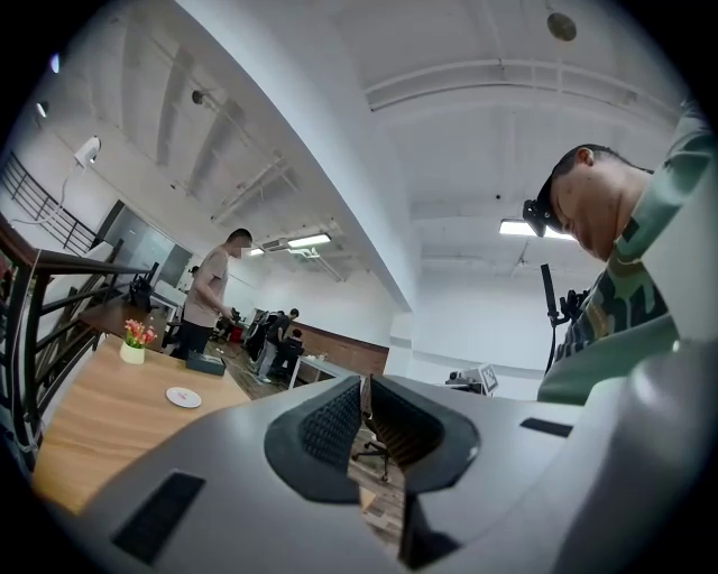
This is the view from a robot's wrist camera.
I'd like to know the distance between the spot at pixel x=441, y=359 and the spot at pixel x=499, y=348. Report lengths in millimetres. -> 996mm.
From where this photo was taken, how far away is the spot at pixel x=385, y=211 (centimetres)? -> 175.3cm.
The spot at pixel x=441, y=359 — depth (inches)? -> 103.7in.
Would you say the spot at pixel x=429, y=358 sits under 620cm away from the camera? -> Yep.
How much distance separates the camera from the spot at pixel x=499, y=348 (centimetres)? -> 223.6cm.
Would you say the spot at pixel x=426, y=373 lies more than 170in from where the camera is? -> Nope.
